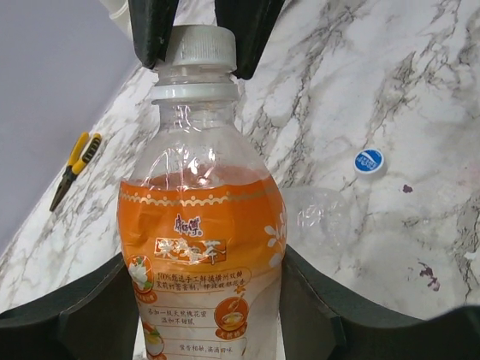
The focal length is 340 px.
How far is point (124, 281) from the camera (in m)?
0.110
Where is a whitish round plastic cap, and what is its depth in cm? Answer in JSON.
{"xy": [370, 164], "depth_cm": 32.3}
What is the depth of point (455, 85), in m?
0.330
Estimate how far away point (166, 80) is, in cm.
11.0
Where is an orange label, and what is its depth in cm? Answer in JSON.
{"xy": [203, 250], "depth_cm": 10.2}
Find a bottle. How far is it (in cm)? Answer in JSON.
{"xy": [201, 214], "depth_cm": 10.2}
